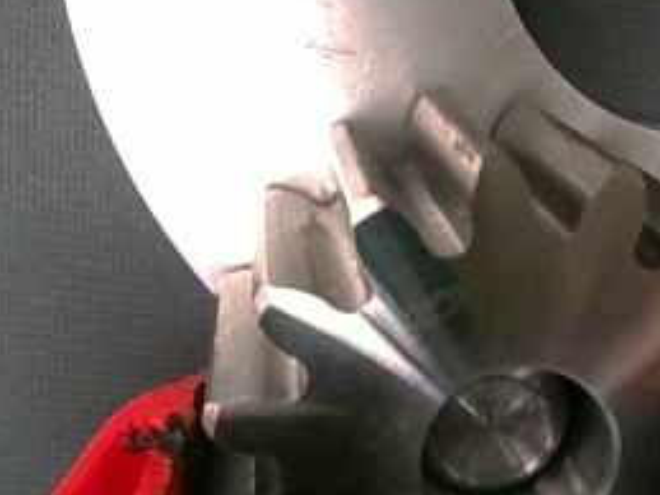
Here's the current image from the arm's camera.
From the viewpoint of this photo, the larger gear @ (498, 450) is 85mm away.
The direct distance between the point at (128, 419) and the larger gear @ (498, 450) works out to 32mm.
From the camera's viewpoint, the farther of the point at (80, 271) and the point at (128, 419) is the point at (80, 271).
